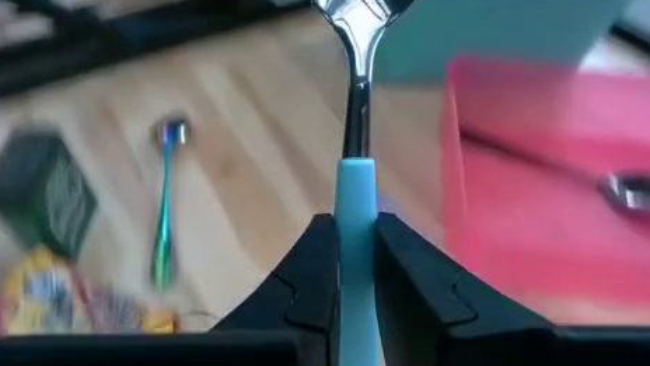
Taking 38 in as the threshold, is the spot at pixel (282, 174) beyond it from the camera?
no
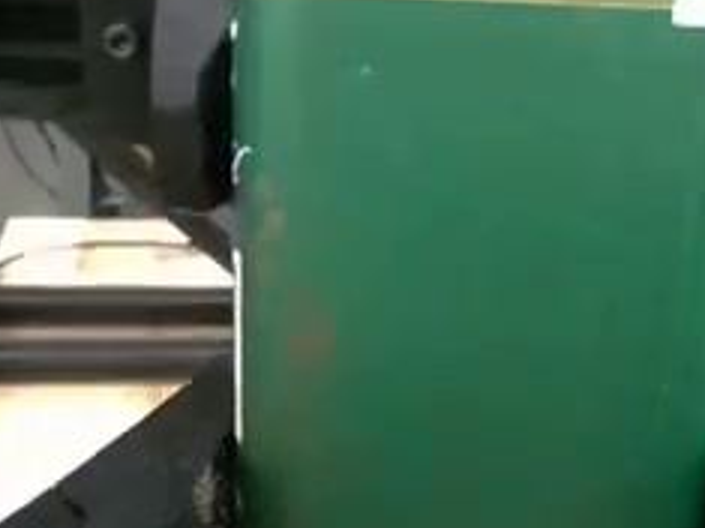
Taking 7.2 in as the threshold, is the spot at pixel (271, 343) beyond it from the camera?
no
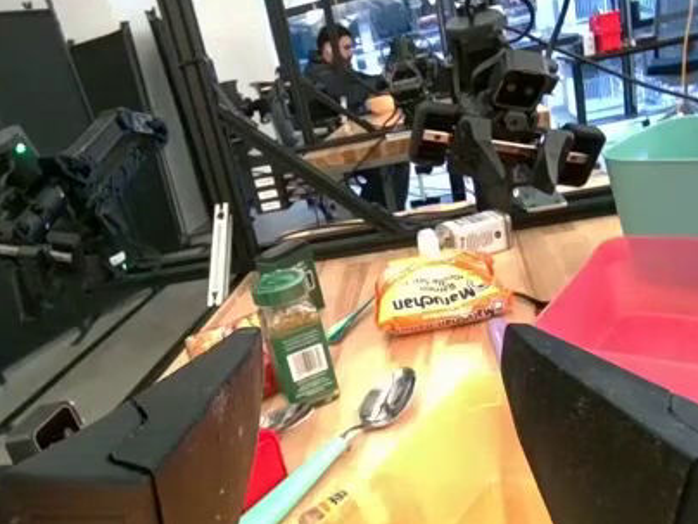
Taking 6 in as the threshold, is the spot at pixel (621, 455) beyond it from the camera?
no
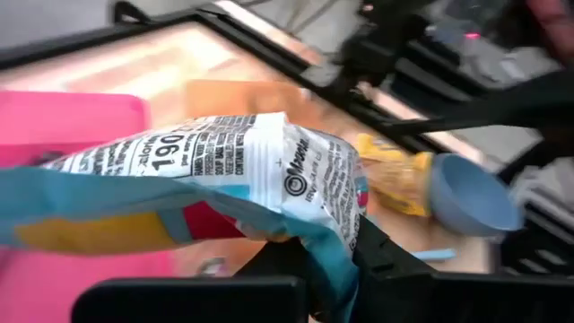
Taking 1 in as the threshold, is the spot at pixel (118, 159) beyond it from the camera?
yes
